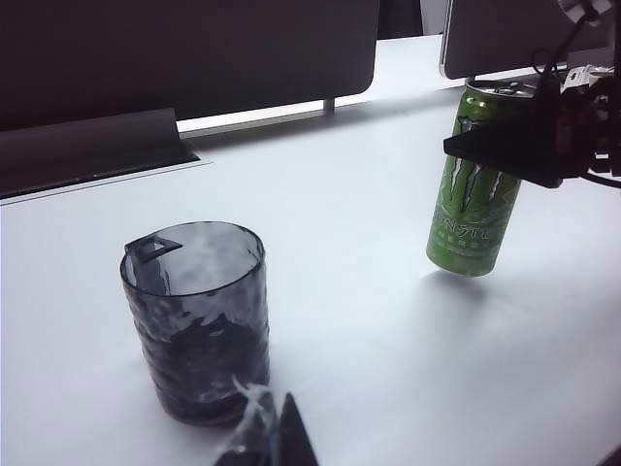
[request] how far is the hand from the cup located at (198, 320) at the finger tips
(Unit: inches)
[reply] 5 inches
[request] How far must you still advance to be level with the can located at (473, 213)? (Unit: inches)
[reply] 9 inches
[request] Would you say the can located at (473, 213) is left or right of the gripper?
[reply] right
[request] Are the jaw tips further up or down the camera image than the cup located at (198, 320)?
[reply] down
